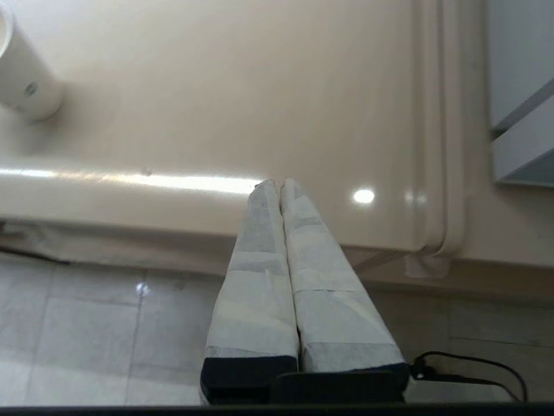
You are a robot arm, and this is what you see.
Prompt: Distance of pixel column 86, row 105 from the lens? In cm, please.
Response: It's about 38.8cm away.

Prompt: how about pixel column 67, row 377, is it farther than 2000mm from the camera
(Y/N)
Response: N

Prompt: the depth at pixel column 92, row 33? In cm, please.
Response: I'd say 41.3cm.

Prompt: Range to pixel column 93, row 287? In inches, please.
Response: About 48.3in from the camera.

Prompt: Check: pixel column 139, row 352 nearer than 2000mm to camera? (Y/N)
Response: Y

